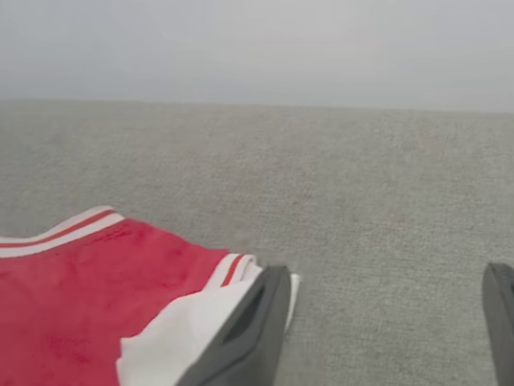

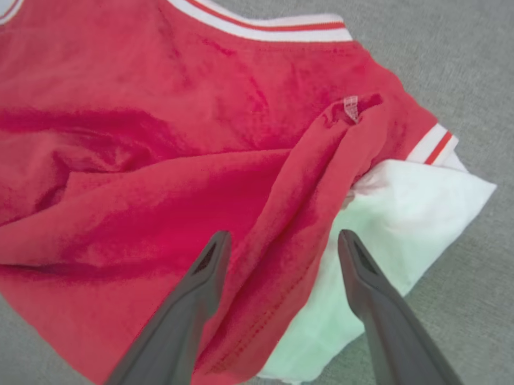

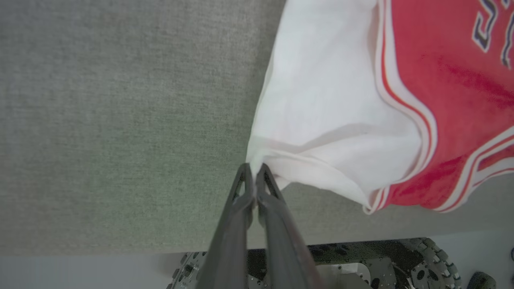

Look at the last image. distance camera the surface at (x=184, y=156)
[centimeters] 11.9
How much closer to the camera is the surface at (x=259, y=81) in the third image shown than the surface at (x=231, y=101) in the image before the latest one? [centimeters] 3.4
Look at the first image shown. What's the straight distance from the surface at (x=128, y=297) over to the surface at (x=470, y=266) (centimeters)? 17.8
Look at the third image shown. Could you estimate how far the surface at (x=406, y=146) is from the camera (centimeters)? 13.9
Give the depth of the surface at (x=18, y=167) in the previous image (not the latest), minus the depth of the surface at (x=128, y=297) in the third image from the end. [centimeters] -11.0
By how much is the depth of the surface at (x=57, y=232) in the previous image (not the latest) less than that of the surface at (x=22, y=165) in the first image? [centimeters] 26.0
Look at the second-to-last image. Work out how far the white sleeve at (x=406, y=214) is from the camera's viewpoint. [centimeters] 11.9
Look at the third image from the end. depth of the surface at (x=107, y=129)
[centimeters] 42.0
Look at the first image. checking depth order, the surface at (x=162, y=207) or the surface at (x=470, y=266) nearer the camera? surface at (x=470, y=266)
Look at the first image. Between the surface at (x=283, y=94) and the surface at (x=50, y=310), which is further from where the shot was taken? surface at (x=283, y=94)
